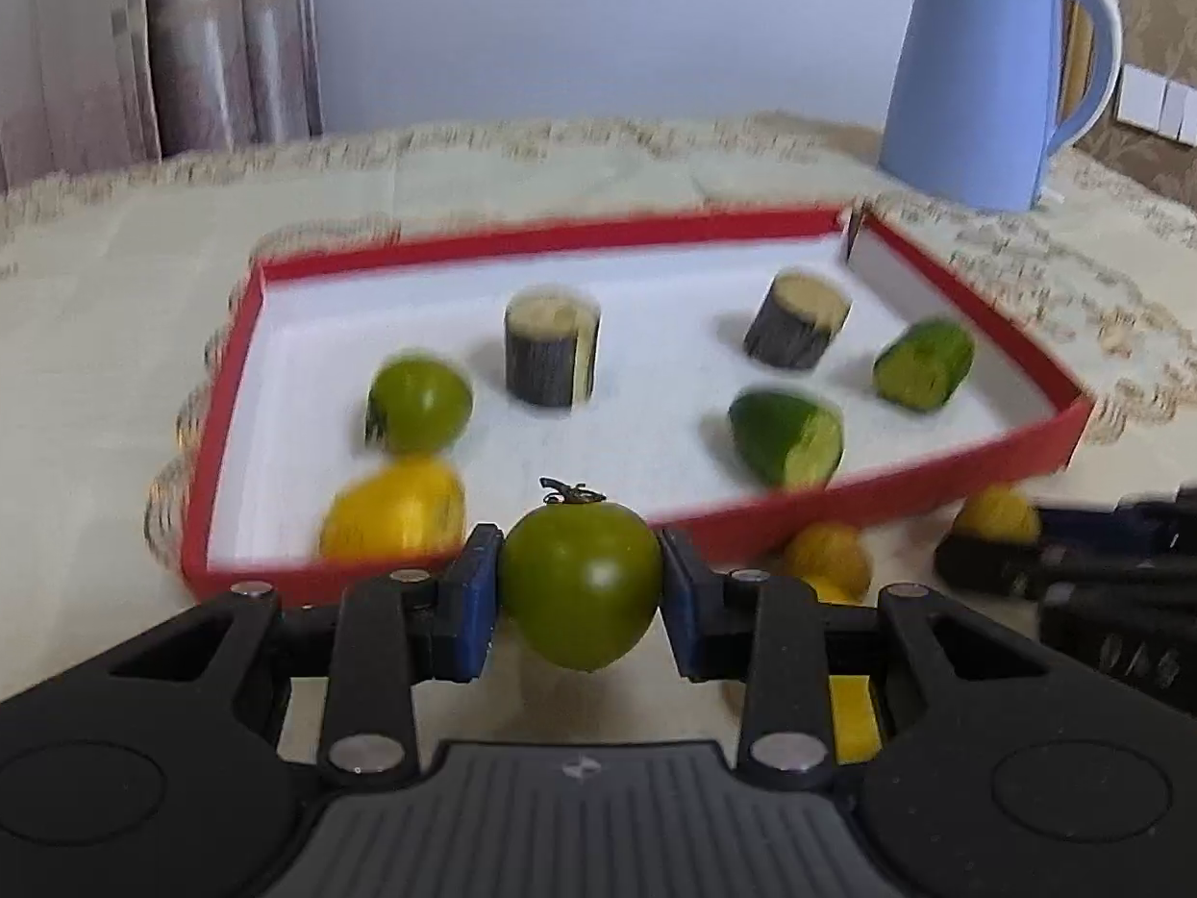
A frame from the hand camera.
Input: Shove the small yellow fruit @ 401,512 toward the blue kettle: does it go right or left in this picture?
Output: right
Input: Should the photographer's focus distance for the small yellow fruit @ 401,512 be set farther or nearer compared with that for the blue kettle?
Output: nearer
Input: For someone standing in front of the camera and facing it, is the blue kettle to their right or left?
Output: left
Input: Working up from the photo's lower edge, would the small yellow fruit @ 401,512 be met later than the blue kettle?
Output: no
